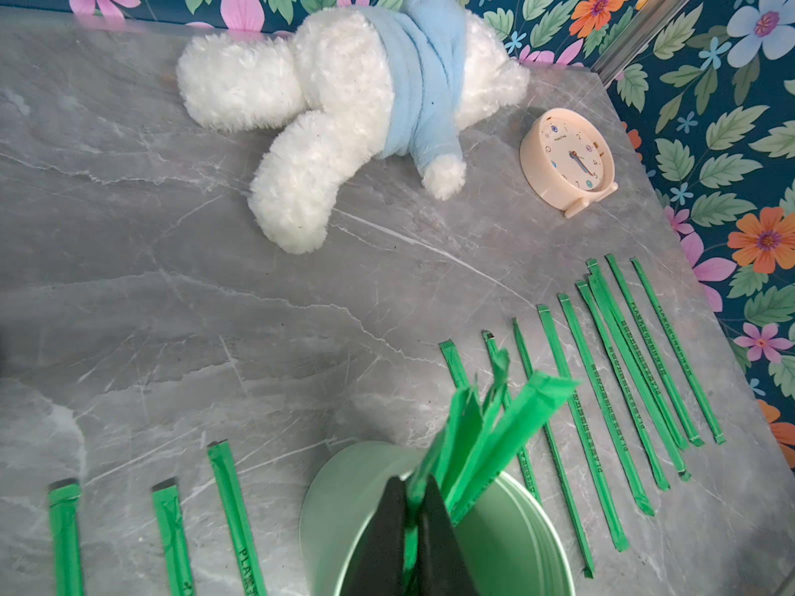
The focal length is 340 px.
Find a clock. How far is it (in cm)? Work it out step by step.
Location: (564, 151)
Edge pixels: (540, 116), (591, 203)
Span in the image = √((591 - 540)² + (203 - 116)²) = 101 px
Physical span ≈ 12.4 cm
Distance = focal length × physical span / span in the image = 340 × 12.4 / 101 = 41.7 cm
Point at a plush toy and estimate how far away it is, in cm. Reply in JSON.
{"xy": [377, 80], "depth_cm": 26.2}
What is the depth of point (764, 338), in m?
0.51
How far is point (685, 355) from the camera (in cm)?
44.3
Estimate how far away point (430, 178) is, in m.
0.30
